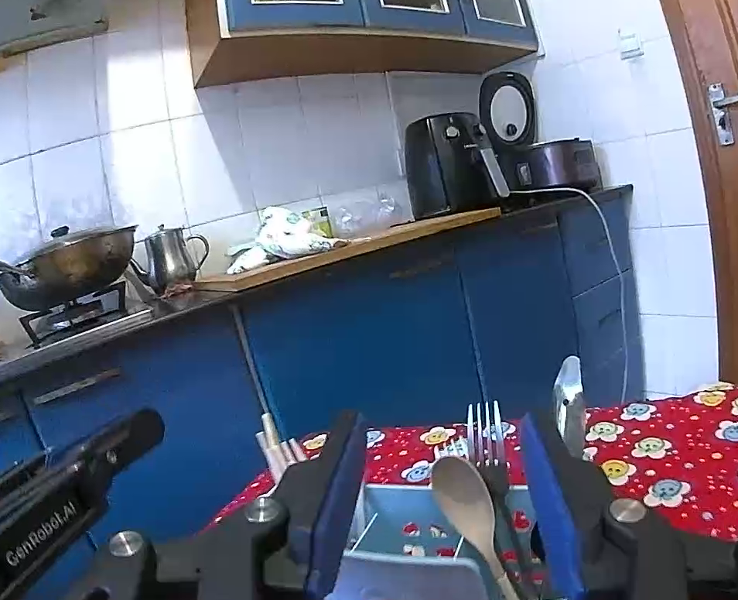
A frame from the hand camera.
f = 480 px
Which is the more distant of the surface at (256, 431) and the surface at (726, 157)? Reply in plain English.
Between the surface at (256, 431) and the surface at (726, 157), the more distant from the lens is the surface at (726, 157).
Which is the more distant of the surface at (83, 546) and the surface at (72, 474)? Reply in plain English.
Between the surface at (83, 546) and the surface at (72, 474), the more distant from the lens is the surface at (83, 546).
Which is the more distant of the surface at (254, 581) and the surface at (524, 127)? Reply in plain English.
Between the surface at (254, 581) and the surface at (524, 127), the more distant from the lens is the surface at (524, 127).
